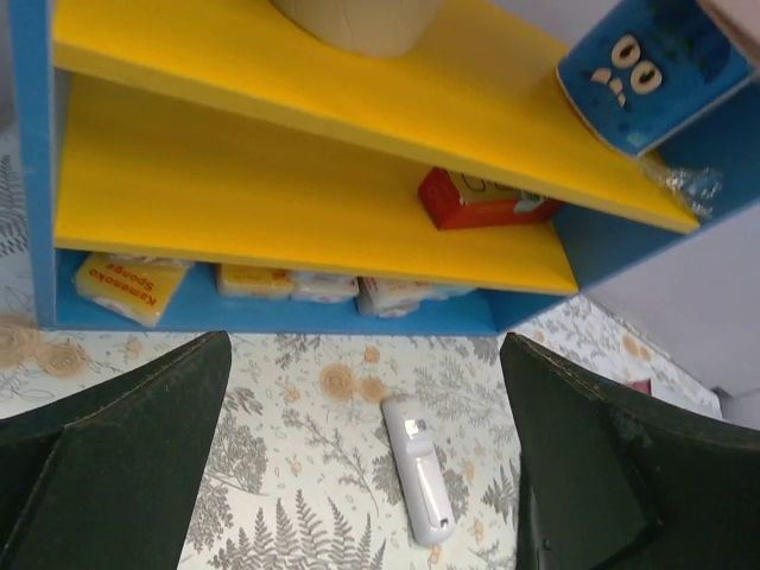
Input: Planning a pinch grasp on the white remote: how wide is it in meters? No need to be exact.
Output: 0.04
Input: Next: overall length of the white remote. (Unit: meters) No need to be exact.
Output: 0.14
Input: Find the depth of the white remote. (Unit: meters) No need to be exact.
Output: 0.44
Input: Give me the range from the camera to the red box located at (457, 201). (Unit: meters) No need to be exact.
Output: 0.41
